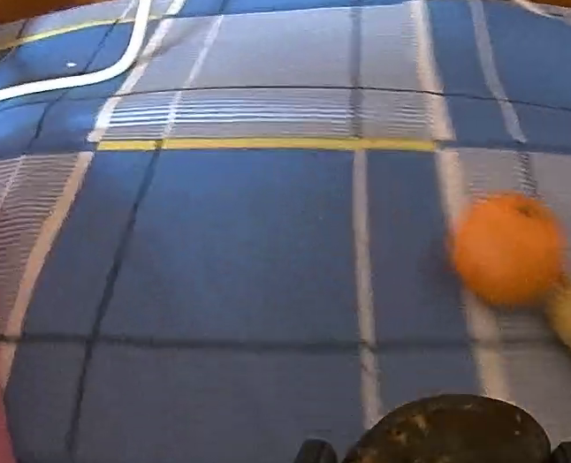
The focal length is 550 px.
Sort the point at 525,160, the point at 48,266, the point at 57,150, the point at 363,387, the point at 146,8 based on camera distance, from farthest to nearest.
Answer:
the point at 146,8, the point at 57,150, the point at 525,160, the point at 48,266, the point at 363,387

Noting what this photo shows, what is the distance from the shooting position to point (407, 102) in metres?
0.273

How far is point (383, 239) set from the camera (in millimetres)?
208

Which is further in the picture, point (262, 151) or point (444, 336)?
point (262, 151)

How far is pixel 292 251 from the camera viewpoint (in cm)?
20.6

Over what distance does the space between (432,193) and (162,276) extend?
11.6 cm

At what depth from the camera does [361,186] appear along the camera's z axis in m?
0.230

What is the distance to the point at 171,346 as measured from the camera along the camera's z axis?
0.179 metres

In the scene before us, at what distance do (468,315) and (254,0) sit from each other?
0.953 ft

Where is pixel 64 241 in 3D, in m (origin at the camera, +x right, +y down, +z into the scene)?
(-0.095, 0.001, 0.218)

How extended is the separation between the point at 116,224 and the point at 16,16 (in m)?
0.358

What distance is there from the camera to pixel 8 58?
36.4cm

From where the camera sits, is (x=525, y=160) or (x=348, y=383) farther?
(x=525, y=160)

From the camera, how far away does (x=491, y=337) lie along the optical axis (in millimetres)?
172

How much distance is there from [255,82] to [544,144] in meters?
0.157

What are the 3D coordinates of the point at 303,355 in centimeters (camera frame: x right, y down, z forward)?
(0.5, 4.0, 17.3)

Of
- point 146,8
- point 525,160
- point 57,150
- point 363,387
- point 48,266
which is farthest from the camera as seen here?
point 146,8

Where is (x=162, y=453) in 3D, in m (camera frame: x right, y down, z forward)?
(-0.040, 0.064, 0.151)

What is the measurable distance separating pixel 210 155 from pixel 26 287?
10.1cm

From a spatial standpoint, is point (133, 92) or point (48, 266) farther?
point (133, 92)

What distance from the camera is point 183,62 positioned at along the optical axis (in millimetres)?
318

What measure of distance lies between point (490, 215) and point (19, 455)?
0.578ft

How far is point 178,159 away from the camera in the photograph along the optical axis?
24.9 cm
